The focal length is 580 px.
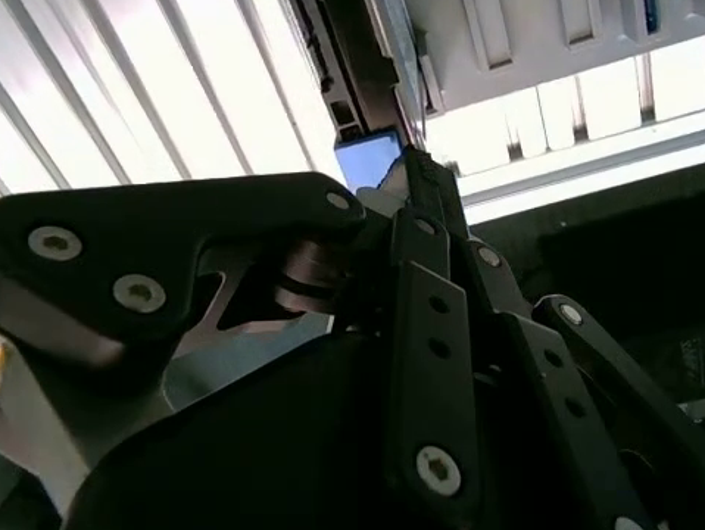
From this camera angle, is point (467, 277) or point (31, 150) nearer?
point (467, 277)

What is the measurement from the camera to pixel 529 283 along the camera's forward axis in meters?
1.37

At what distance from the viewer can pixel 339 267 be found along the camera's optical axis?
4.36 inches

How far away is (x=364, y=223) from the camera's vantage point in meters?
0.12

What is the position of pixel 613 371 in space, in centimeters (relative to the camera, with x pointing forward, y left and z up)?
(10.1, -4.6, -1.9)

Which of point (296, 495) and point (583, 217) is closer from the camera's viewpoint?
point (296, 495)

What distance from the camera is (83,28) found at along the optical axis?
1.041ft

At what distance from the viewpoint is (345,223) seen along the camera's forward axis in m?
0.11

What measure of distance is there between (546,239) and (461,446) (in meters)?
1.34

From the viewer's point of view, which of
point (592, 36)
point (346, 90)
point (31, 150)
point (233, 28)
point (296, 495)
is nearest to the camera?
point (296, 495)

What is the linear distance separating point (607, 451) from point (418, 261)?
0.04 m

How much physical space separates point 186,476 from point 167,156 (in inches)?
12.86

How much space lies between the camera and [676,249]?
1.14 m

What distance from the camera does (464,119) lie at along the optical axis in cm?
33.6

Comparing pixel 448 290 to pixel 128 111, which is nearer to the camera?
pixel 448 290

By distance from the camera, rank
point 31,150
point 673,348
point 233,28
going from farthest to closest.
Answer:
1. point 673,348
2. point 31,150
3. point 233,28

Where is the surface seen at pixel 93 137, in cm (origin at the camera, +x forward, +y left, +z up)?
(35.6, 15.7, 7.8)

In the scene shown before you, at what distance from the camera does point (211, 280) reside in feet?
0.33

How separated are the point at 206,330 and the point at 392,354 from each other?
3.7cm

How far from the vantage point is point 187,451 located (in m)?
0.07

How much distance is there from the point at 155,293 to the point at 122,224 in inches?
0.56

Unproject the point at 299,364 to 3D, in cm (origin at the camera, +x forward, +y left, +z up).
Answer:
(8.2, 0.7, -1.4)

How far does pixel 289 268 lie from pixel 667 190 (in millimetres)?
1345
